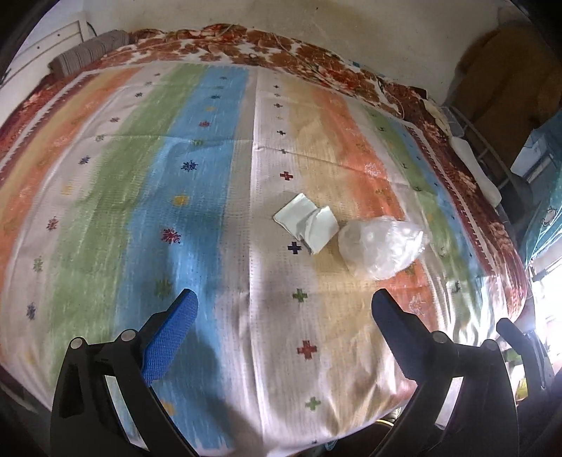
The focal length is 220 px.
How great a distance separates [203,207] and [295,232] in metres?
0.12

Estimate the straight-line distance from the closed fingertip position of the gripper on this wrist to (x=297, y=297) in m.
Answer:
0.10

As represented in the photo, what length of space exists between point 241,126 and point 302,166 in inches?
5.34

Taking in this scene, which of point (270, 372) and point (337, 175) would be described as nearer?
point (270, 372)

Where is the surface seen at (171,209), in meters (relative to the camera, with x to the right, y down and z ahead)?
(-0.134, -0.027, 0.230)

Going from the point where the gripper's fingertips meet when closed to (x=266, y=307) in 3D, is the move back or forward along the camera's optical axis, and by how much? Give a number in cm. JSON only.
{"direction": "forward", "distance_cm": 7.7}

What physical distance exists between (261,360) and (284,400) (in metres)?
0.05

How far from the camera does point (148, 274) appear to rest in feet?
0.60

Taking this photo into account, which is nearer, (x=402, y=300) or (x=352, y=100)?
(x=402, y=300)

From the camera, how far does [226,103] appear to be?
380 millimetres

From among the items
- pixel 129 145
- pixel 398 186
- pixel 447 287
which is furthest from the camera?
pixel 398 186

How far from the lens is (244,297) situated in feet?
0.68

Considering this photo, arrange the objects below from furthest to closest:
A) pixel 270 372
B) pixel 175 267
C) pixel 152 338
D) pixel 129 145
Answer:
pixel 129 145, pixel 175 267, pixel 270 372, pixel 152 338

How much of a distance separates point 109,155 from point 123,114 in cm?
13.4

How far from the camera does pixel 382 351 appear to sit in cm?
20.9

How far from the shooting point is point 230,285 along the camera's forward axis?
0.684ft

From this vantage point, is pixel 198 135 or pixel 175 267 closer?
pixel 175 267

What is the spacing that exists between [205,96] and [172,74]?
0.19 meters

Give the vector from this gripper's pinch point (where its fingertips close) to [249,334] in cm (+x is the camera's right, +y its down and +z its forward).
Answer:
(-3.2, 6.3, 5.7)

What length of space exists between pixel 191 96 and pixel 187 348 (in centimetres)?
46.0

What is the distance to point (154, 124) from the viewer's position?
0.967ft

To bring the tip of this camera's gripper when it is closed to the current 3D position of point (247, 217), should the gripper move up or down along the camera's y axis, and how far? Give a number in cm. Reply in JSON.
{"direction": "up", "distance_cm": 5.3}

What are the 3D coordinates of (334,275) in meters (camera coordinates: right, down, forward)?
(0.060, 0.051, 0.250)

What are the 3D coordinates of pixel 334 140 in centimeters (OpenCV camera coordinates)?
(10.6, -19.4, 41.7)

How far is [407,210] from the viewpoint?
381mm

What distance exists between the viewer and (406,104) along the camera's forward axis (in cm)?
79.1

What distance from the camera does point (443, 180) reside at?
553 mm
